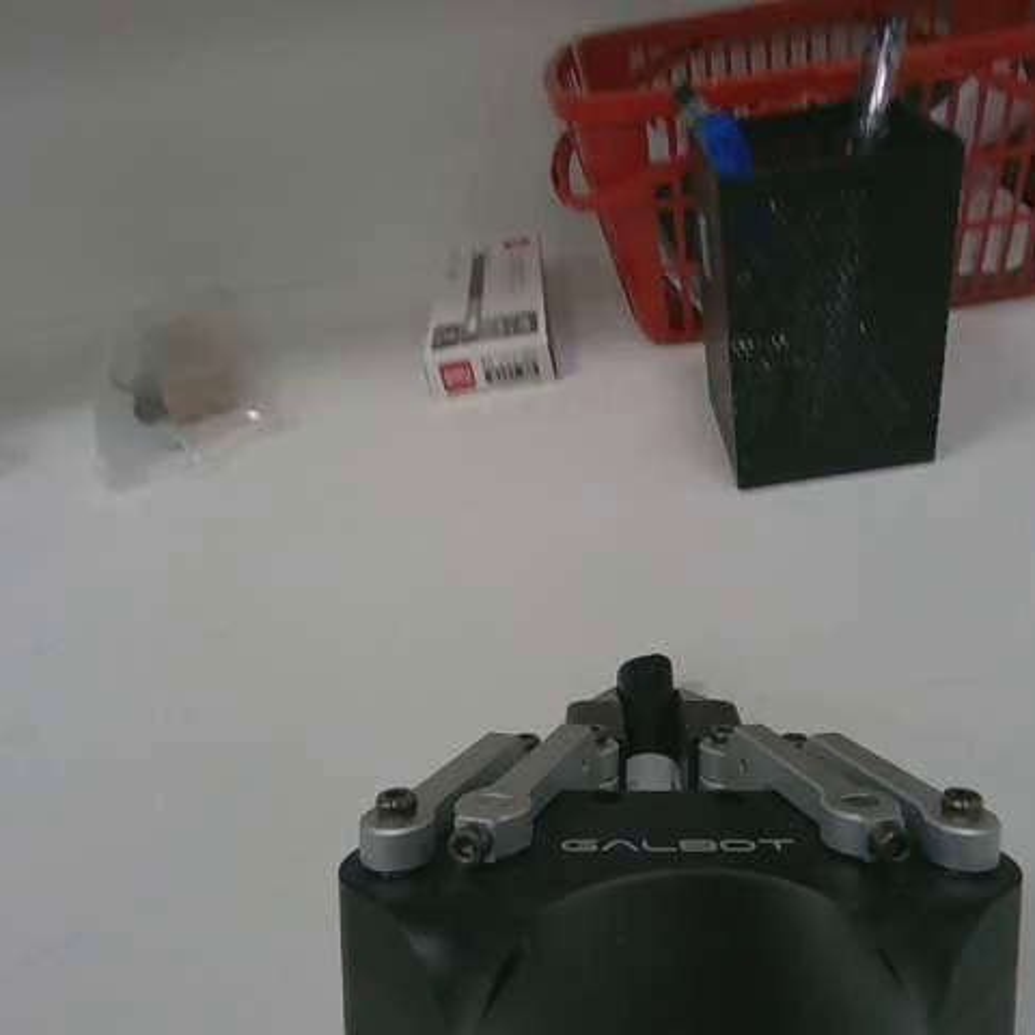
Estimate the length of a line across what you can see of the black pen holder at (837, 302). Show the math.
Physical size ≈ 12.8 cm
Edges: (825, 106), (848, 472)
Apparent size = √((848 − 825)² + (472 − 106)²) = 367 px
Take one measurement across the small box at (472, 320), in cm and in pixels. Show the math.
Physical size ≈ 5.6 cm
Edges: (429, 327), (544, 309)
Apparent size = √((544 − 429)² + (327 − 309)²) = 116 px
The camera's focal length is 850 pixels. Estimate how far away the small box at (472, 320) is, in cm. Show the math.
Depth = focal length × physical size / apparent size = 850 × 5.6 / 116 = 41.0 cm
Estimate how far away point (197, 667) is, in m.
0.273
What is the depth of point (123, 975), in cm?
19.4
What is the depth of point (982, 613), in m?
0.244
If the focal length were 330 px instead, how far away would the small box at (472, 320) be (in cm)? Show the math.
Depth = focal length × physical size / apparent size = 330 × 5.6 / 116 = 15.9 cm
